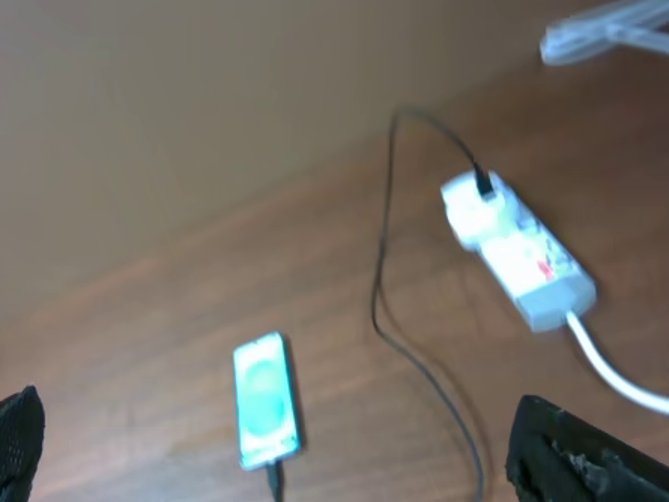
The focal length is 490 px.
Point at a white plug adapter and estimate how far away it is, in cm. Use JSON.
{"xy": [546, 283], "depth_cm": 45.2}
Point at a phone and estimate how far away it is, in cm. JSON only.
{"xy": [269, 441], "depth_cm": 50.8}
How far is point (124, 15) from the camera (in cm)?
60.0
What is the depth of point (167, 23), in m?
0.613
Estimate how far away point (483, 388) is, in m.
0.444
